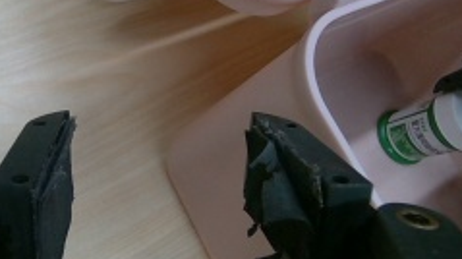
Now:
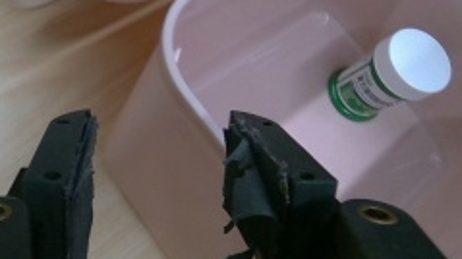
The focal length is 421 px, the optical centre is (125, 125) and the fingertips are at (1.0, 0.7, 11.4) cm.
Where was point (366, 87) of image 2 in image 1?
[419, 132]
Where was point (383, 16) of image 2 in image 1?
[439, 71]
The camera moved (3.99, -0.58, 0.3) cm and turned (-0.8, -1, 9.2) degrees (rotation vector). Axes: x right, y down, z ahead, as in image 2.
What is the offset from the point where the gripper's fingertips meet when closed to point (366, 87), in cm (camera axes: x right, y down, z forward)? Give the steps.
In image 1: (419, 132)
Lens distortion: small
With the camera's turn undone = (419, 132) rotated by (0.8, 1, -9.2) degrees = (427, 78)
Parallax in x = 427 − 366 = 61 px
Pixels from centre = 427 − 125 = 302 px
Depth = (focal length × move right − pixels from centre × move ahead) ÷ parallax = (421 × 3.99 − 302 × 0.3) ÷ 61 = (1679.79 − 90.6) ÷ 61 = 1589.19 ÷ 61 = 26.1 cm
Right of the camera ≈ 15.1 cm
Down from the camera ≈ -2.4 cm
From the fingertips = (right, down, depth) − fingertips = (15.1, -2.4, 26.1) − (1.0, 0.7, 11.4) = (14.1, -3.1, 14.7) cm
Between the fingers? no
